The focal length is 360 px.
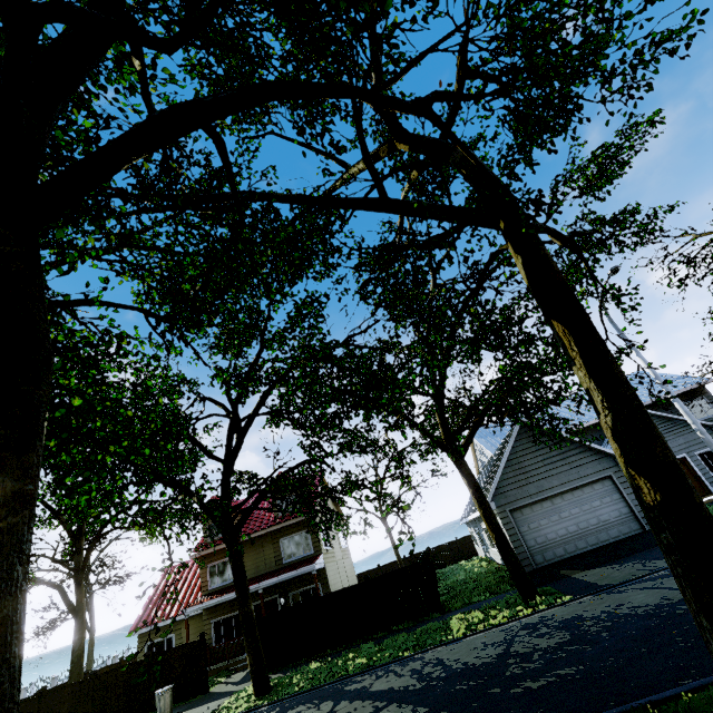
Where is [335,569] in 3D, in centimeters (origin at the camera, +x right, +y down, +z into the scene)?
(-135, 1401, 2341)

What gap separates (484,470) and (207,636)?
21599mm

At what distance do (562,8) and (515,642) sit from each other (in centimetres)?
1585

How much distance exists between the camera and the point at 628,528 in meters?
15.6

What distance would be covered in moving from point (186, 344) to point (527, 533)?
1673 cm

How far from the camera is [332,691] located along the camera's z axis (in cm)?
1070

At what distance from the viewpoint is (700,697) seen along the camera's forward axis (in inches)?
194

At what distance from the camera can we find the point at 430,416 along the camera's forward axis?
1032 cm

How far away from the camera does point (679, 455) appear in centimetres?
2059

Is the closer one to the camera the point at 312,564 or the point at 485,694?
the point at 485,694

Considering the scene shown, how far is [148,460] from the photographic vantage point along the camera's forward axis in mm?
12039

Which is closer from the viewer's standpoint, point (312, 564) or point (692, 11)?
point (692, 11)

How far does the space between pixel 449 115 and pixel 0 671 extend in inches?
458

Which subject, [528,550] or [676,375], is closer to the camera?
[528,550]

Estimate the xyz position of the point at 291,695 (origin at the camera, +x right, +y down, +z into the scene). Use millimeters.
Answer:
(-2119, 11032, 11594)

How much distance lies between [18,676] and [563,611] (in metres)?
13.4

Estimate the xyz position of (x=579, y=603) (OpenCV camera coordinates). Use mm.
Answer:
(6794, 7506, 10844)

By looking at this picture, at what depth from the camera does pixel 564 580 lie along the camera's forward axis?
13.6 m

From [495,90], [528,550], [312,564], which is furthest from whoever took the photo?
[312,564]

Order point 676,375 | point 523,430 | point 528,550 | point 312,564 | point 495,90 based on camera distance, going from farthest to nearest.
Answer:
point 676,375 → point 312,564 → point 523,430 → point 528,550 → point 495,90

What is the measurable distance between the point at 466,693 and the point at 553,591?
24.1ft

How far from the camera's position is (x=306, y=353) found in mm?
12672

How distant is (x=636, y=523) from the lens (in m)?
15.6
